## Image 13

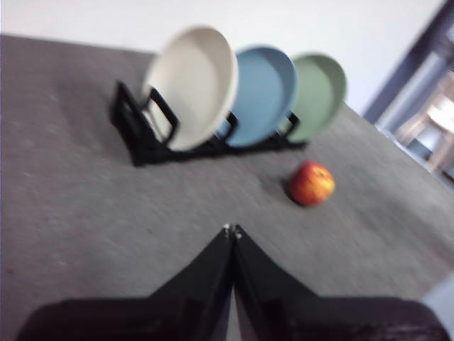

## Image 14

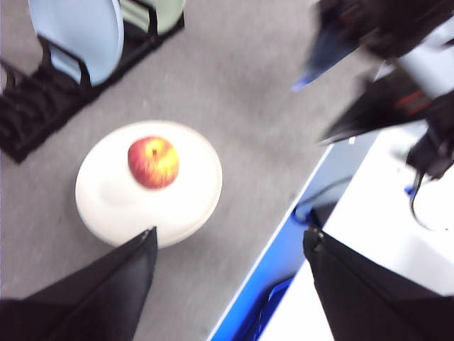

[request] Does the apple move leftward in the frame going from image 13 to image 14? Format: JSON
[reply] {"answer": "yes"}
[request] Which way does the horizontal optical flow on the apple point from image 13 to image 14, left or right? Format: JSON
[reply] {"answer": "left"}
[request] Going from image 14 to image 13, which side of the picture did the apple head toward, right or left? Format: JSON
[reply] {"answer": "right"}
